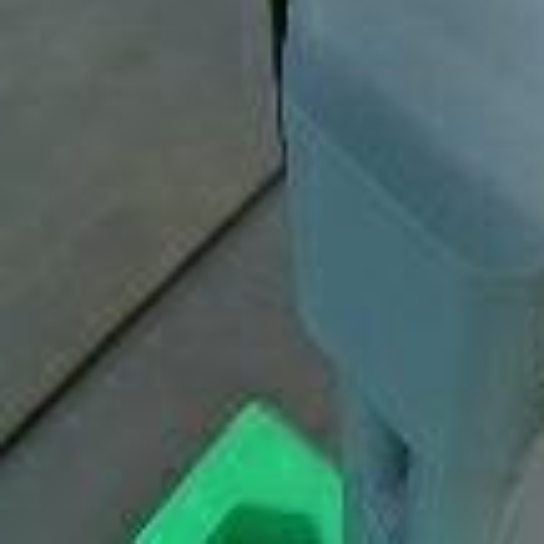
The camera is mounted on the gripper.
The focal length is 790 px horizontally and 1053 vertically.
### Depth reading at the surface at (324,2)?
around 14.0 cm

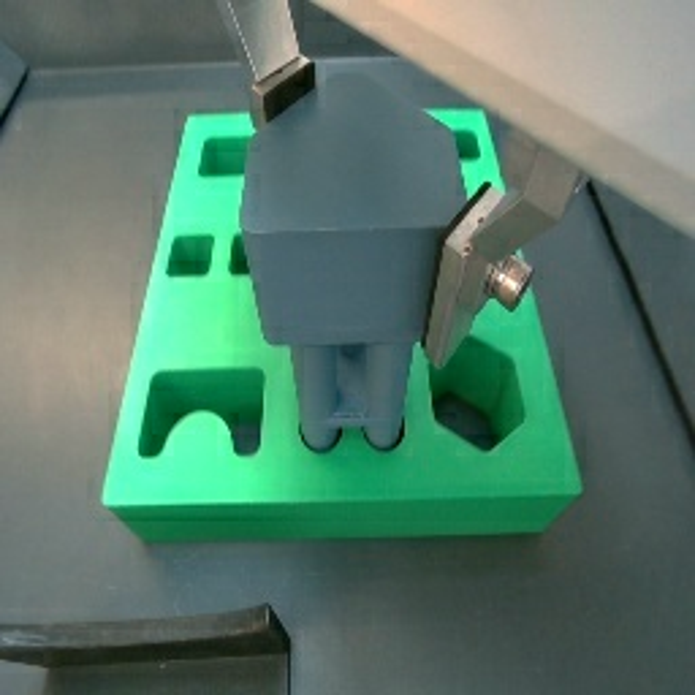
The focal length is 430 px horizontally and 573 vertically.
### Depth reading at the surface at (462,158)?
around 33.3 cm

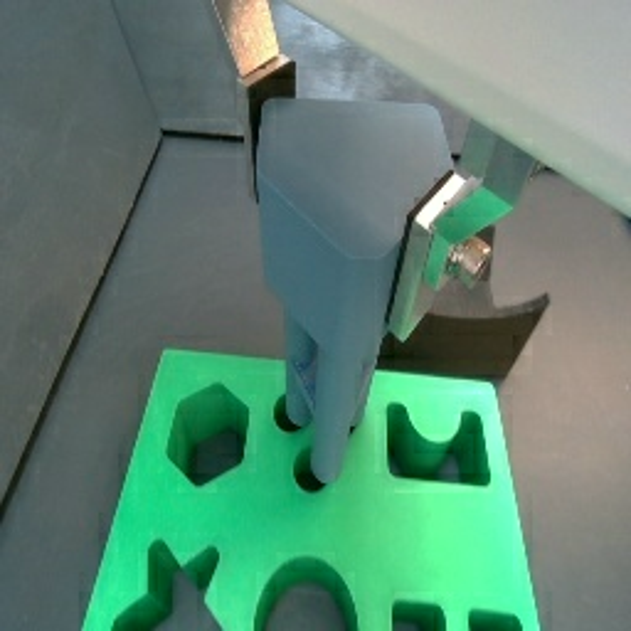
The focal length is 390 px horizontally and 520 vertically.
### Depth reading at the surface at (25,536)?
around 25.9 cm

